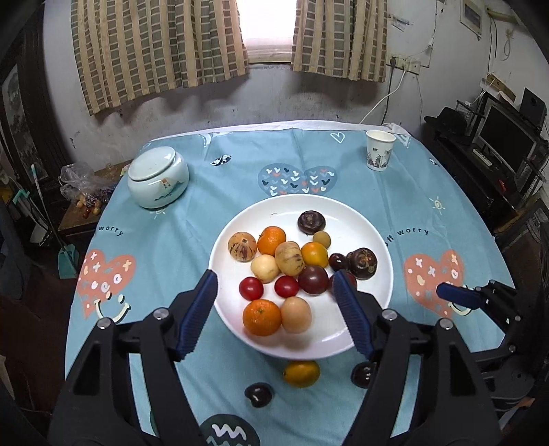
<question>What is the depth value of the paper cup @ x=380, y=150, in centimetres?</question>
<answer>41.1 centimetres.</answer>
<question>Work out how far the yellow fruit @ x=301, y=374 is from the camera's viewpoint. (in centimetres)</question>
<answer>18.1 centimetres.</answer>
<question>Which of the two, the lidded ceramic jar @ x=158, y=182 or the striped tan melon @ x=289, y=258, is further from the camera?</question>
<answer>The lidded ceramic jar.</answer>
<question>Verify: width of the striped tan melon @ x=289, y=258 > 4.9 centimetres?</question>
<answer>No.</answer>
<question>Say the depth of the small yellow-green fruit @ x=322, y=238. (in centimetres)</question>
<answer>29.8 centimetres.</answer>
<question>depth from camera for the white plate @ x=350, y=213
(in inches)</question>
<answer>12.9 inches.</answer>
